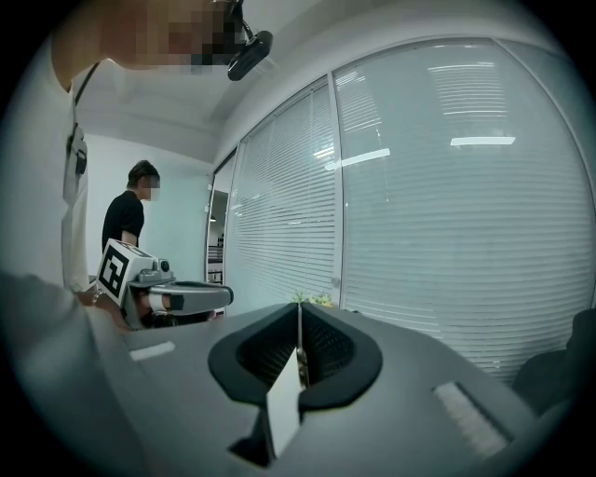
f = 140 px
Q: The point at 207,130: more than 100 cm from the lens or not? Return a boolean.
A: True
